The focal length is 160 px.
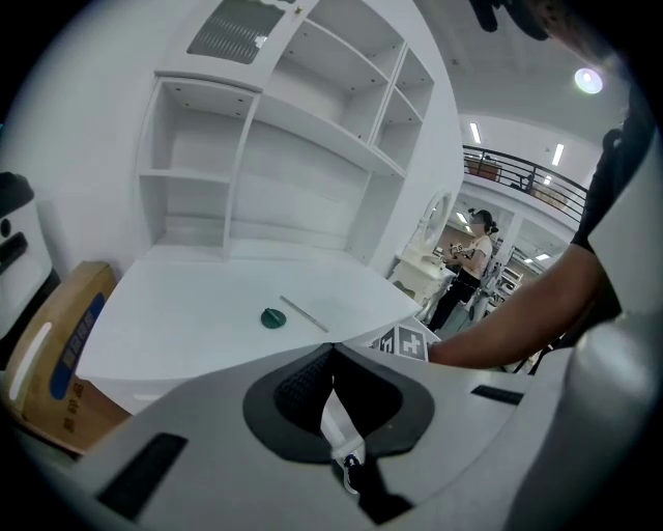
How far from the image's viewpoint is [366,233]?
0.889 meters

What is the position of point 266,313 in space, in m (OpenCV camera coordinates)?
(-0.138, 0.101, 0.320)

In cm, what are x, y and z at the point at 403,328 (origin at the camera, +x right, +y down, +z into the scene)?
(12.7, 10.6, 24.8)

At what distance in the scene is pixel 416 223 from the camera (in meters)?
1.414

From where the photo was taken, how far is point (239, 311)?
0.311m

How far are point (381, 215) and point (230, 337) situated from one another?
0.833 metres

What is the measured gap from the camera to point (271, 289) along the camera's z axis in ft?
1.371

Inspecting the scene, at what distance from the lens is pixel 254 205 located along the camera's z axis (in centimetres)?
62.4

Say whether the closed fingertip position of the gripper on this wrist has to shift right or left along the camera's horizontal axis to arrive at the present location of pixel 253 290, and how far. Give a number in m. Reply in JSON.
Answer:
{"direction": "left", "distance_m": 0.210}

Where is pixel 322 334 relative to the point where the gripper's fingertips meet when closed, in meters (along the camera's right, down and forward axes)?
(-0.025, 0.098, 0.228)

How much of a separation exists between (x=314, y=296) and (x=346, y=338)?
163 millimetres

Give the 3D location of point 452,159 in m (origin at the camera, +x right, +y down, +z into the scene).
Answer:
(1.290, -1.146, 1.214)

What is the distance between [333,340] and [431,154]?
1538 millimetres

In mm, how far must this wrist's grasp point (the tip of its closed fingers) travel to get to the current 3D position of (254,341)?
231

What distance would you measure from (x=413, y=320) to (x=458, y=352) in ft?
1.541

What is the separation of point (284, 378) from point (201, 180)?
0.725m

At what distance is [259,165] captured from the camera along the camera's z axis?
0.551 m

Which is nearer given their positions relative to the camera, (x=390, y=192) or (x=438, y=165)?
(x=390, y=192)

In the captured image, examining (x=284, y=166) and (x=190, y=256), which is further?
(x=284, y=166)

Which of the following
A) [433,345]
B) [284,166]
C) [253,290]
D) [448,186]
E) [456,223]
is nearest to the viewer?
[433,345]

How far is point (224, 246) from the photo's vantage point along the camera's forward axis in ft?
1.410

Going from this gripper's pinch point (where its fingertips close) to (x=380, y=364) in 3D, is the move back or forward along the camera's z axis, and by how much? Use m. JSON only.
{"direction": "back", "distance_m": 0.036}

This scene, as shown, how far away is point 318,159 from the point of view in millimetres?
658

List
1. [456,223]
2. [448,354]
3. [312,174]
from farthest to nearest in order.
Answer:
[456,223] → [312,174] → [448,354]

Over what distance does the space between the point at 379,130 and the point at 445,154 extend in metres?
0.977

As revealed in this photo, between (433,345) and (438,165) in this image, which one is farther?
(438,165)

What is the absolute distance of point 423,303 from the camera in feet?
4.601
